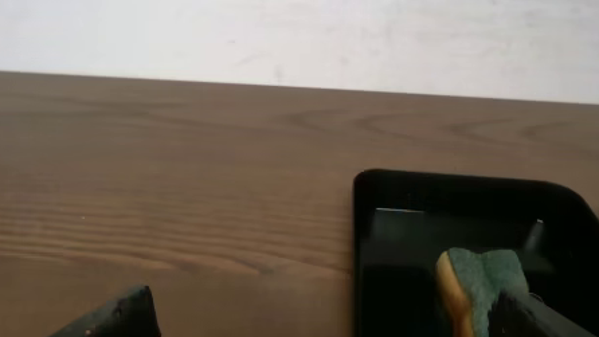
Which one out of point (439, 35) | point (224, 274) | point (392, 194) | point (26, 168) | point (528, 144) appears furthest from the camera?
point (439, 35)

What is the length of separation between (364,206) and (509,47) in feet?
1.106

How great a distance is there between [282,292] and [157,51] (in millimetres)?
416

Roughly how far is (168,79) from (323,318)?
1.459 ft

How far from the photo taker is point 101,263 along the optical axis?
0.328 metres

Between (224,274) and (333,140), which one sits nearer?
(224,274)

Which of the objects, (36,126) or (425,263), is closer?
(425,263)

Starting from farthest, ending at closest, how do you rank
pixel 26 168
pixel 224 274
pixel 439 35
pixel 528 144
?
pixel 439 35 > pixel 528 144 > pixel 26 168 > pixel 224 274

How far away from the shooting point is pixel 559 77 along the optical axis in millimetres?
565

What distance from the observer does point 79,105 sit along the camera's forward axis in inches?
21.64

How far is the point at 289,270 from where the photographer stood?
325 mm

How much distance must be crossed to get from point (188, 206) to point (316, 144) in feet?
0.523

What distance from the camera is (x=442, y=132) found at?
19.95 inches

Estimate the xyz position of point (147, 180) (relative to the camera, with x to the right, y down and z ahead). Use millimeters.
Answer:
(-142, 11, 417)

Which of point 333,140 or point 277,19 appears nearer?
point 333,140

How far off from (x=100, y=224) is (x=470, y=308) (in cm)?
28.9

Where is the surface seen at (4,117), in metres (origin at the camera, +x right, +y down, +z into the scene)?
(-0.340, -0.059, 0.519)

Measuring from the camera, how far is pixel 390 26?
54.6 centimetres

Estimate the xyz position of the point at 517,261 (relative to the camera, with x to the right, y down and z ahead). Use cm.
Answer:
(14.8, 6.3, 28.8)

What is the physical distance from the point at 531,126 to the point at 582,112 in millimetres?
103

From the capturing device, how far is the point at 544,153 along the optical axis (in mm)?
472

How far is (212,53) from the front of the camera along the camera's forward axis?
587 mm

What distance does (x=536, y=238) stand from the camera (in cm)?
35.0
